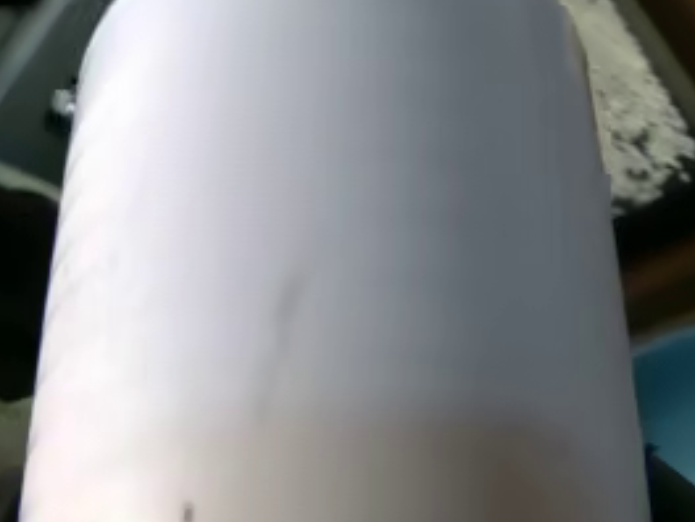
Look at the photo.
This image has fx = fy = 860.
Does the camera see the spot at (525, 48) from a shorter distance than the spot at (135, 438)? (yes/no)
No.
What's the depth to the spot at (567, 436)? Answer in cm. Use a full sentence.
Judging by eye, the spot at (567, 436) is 7.7 centimeters from the camera.
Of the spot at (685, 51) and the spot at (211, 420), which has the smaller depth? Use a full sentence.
Checking the spot at (685, 51) against the spot at (211, 420), the one with less depth is the spot at (211, 420).
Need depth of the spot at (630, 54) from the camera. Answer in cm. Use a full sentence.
The distance between the lens and the spot at (630, 54) is 42.7 centimeters.
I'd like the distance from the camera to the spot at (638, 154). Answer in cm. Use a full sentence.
From the viewpoint of this photo, the spot at (638, 154) is 40.1 centimeters away.
